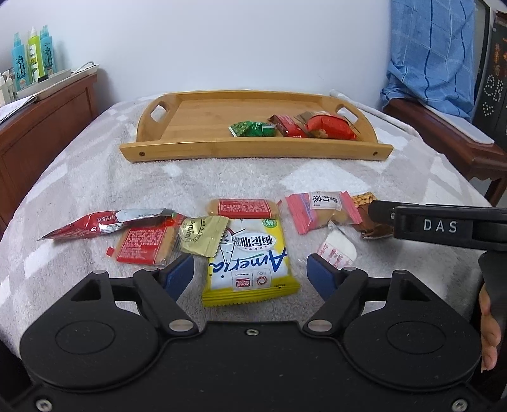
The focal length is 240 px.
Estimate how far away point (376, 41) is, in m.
0.577
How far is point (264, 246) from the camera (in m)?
0.192
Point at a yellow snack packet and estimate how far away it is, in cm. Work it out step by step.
Pixel: (249, 257)
Endpoints: (208, 264), (288, 255)
Size in pixels = √((288 - 208)² + (264 - 255)²) = 81 px
Physical size ≈ 6.4 cm
Distance = focal length · physical size / size in pixels = 240 · 6.4 / 81 = 19.0 cm
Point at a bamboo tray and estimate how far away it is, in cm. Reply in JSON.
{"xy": [257, 149], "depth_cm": 28.9}
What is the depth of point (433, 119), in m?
0.519
